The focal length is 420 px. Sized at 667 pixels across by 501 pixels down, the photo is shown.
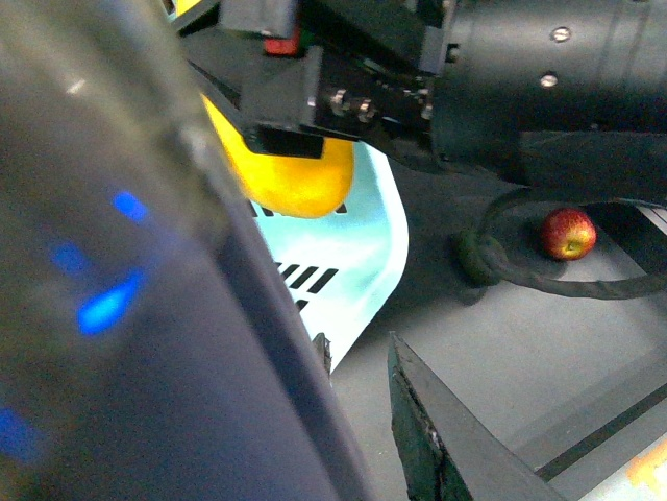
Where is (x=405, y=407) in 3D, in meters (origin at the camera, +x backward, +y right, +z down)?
(-0.082, 0.014, 0.030)

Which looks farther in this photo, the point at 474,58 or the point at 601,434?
the point at 601,434

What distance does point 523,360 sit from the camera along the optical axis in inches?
20.92

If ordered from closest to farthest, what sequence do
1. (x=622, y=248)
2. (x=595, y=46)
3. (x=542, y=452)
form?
1. (x=595, y=46)
2. (x=542, y=452)
3. (x=622, y=248)

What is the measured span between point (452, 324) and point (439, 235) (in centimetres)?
14.1

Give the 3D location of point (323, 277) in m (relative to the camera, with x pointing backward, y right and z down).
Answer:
(-0.289, -0.007, 0.014)

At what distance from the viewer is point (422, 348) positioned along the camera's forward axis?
0.512 meters

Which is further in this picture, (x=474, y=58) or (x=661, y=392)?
(x=661, y=392)

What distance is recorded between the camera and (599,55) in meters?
0.103

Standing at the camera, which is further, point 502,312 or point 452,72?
point 502,312

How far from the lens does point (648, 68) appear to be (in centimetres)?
9.9

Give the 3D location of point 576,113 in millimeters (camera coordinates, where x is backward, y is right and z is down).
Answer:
(-111, 65, -38)

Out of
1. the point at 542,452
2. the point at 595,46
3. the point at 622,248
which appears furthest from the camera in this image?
the point at 622,248

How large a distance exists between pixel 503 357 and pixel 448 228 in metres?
0.202

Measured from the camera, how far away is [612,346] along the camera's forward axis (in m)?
0.570

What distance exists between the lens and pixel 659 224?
644mm

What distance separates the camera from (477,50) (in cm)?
11.6

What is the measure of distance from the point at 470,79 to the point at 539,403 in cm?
49.3

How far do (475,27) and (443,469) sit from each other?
11.2 cm

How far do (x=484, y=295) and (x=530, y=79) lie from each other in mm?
495

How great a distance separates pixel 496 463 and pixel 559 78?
0.319 feet

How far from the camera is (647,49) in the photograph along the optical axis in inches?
3.90

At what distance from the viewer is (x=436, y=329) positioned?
0.528 meters
